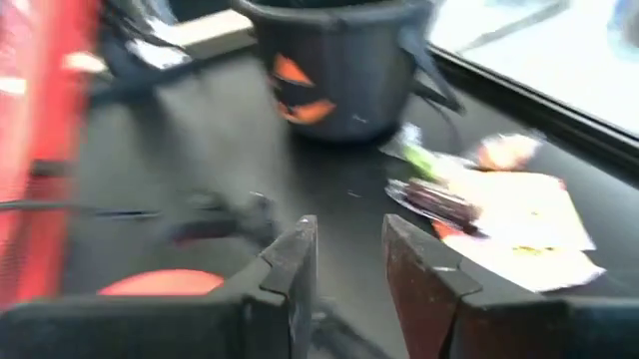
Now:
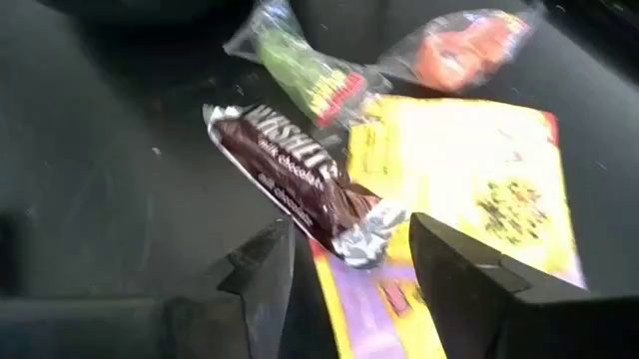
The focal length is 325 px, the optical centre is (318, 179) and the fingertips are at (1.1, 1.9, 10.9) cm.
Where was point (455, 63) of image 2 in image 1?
[502, 157]
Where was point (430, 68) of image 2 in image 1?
[488, 158]
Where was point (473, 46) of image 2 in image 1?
[510, 150]
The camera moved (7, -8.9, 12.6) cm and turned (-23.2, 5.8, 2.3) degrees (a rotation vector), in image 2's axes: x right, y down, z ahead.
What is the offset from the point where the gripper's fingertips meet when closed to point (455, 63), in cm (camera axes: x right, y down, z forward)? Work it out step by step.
Same point in image 1: (502, 157)
Lens distortion: small
Corrected for the turn = (502, 157) rotated by (23.2, -5.8, -2.3) degrees = (476, 10)
Shift in y = 10 − 63 = -53 px
Pixels from centre = 10 − 179 = -169 px
Depth = (focal length × move down − pixels from centre × move ahead) ÷ shift = (325 × (-8.9) − (-169) × 12.6) ÷ (-53) = (-2892.5 − (-2129.4)) ÷ (-53) = -763.1 ÷ (-53) = 14.4 cm
Right of the camera = (x − centre x) × depth ÷ focal length = (455 − 318) × 14.4 ÷ 325 = 6.1 cm
Down from the camera = (y − centre y) × depth ÷ focal length = (63 − 179) × 14.4 ÷ 325 = -5.1 cm
From the fingertips = (right, down, depth) − fingertips = (6.1, -5.1, 14.4) − (1.1, 1.9, 10.9) = (5.0, -7.0, 3.5) cm
If I closed now, would that point be between the fingertips? no
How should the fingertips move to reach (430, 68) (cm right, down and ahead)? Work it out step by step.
Same point in image 1: (488, 158)
Lens distortion: small
Corrected for the turn = (488, 158) rotated by (23.2, -5.8, -2.3) degrees = (461, 12)
Shift in y = 12 − 68 = -56 px
Pixels from centre = 12 − 179 = -167 px
Depth = (focal length × move down − pixels from centre × move ahead) ÷ shift = (325 × (-8.9) − (-167) × 12.6) ÷ (-56) = (-2892.5 − (-2104.2)) ÷ (-56) = -788.3 ÷ (-56) = 14.1 cm
Right of the camera = (x − centre x) × depth ÷ focal length = (430 − 318) × 14.1 ÷ 325 = 4.9 cm
Down from the camera = (y − centre y) × depth ÷ focal length = (68 − 179) × 14.1 ÷ 325 = -4.8 cm
From the fingertips = (right, down, depth) − fingertips = (4.9, -4.8, 14.1) − (1.1, 1.9, 10.9) = (3.8, -6.7, 3.2) cm
If I closed now, would that point be between the fingertips? no
